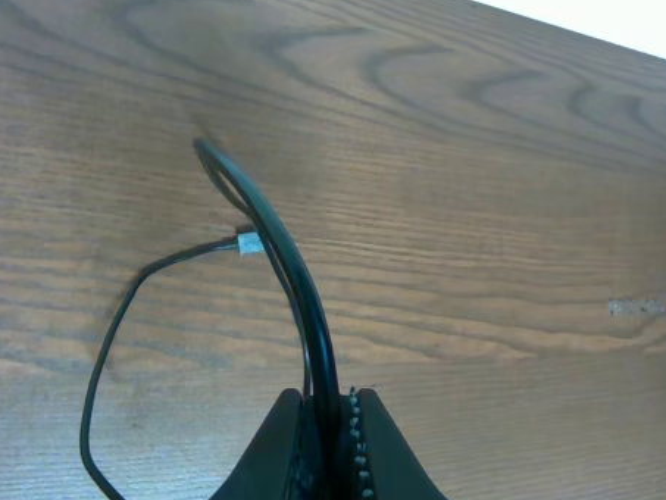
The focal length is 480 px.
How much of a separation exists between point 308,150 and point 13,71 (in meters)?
0.20

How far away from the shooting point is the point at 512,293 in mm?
427

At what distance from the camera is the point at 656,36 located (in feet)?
1.81

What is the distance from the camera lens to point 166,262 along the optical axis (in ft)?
1.05

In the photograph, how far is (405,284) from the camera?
0.39 metres

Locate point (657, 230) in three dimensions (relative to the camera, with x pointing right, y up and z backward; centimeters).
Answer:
(35.5, 2.2, -52.0)

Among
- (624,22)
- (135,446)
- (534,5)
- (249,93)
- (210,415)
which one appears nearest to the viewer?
(135,446)

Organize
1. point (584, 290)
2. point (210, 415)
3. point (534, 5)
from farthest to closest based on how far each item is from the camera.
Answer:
1. point (534, 5)
2. point (584, 290)
3. point (210, 415)

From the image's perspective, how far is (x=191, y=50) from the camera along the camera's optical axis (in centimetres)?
35.5

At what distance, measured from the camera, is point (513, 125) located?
1.530 feet

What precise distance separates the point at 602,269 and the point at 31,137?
19.71 inches

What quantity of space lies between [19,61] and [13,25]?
0.03m

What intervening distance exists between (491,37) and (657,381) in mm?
383

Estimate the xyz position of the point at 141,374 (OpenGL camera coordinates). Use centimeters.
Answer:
(-12.1, -7.9, -30.1)

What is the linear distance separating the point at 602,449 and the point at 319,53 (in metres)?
0.43

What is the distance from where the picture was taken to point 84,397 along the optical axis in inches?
11.29

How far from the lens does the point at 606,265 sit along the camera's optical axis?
47.9 cm

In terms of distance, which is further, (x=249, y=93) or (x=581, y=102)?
(x=581, y=102)

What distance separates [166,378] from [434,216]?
0.808 feet

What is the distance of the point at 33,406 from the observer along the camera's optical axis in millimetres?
276

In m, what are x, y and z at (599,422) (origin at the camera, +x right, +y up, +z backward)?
(0.244, -0.158, -0.436)

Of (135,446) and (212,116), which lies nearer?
(135,446)

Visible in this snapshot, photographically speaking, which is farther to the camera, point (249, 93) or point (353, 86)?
point (353, 86)
